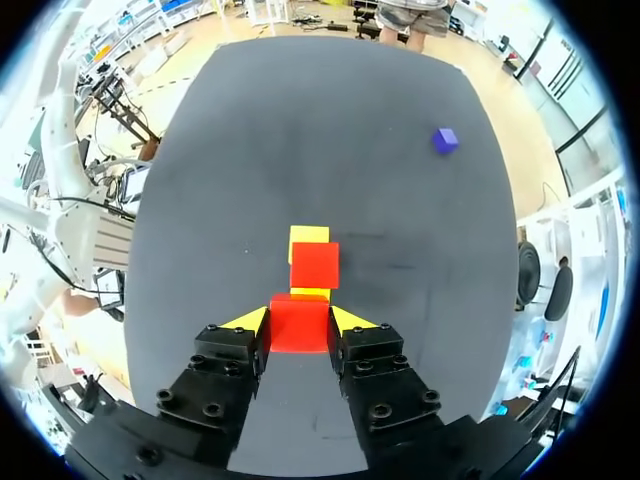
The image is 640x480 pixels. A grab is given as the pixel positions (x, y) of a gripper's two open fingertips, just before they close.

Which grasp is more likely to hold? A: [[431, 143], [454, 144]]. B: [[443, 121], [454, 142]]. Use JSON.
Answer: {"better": "A", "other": "slips"}

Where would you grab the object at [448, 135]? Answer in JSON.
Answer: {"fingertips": [[437, 124], [449, 163]]}

